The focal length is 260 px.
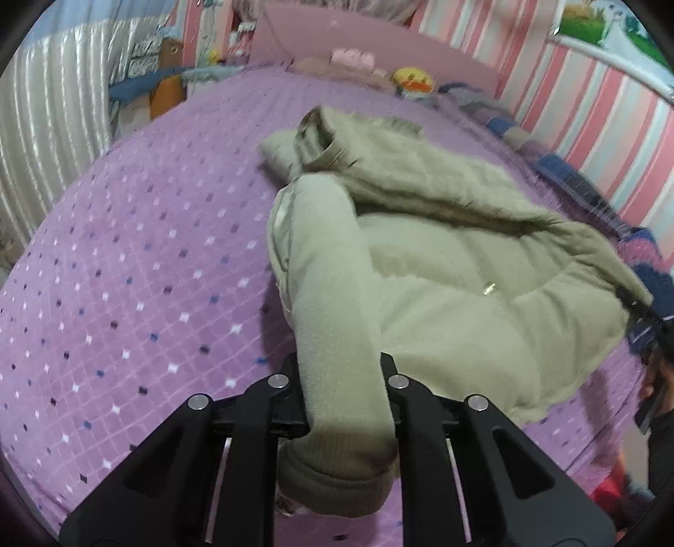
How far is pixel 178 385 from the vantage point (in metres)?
0.161

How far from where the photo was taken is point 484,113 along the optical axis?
119.7cm

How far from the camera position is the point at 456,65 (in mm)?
1446

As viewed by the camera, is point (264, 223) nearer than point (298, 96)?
Yes

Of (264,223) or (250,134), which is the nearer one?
(264,223)

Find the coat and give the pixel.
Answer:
(455, 294)

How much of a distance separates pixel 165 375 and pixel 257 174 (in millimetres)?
317

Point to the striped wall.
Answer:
(537,73)

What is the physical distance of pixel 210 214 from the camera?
0.296 metres

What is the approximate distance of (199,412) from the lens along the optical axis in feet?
0.198

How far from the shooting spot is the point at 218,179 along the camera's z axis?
0.348 meters

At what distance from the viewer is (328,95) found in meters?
0.902

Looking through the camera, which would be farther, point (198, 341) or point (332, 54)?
point (332, 54)

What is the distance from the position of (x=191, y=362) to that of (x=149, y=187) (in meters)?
0.278

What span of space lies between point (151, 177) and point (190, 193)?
0.095m

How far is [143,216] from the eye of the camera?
0.262 m

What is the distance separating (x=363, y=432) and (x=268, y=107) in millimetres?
796

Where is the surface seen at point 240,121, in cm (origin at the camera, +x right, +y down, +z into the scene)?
(-22.7, -35.0, 52.2)

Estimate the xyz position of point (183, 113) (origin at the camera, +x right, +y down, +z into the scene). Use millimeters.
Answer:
(-409, -417, 523)
